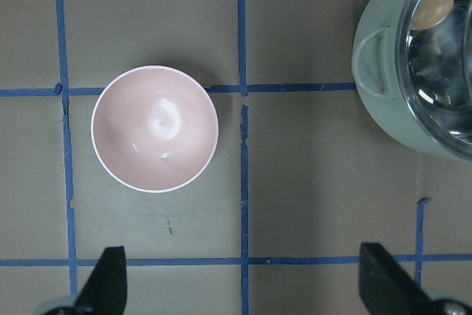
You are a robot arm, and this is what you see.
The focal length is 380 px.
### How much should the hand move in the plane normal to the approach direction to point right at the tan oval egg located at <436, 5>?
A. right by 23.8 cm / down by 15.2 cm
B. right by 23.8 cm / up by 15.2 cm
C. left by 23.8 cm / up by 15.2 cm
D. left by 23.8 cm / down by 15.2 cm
B.

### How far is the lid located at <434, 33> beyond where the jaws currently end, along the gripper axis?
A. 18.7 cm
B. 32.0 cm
B.

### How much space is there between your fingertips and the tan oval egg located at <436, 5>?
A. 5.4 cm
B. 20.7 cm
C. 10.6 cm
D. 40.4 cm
D.

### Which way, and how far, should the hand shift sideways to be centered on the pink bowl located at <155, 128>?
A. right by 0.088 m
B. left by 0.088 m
B.

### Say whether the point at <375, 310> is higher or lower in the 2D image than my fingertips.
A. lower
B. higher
A.

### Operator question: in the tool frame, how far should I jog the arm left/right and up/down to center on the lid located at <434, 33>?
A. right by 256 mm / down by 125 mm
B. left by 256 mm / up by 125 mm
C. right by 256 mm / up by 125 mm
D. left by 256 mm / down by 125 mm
C.

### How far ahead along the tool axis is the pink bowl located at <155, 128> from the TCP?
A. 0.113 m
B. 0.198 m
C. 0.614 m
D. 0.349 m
D.

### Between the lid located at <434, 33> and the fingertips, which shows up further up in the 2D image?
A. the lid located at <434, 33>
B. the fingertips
A.

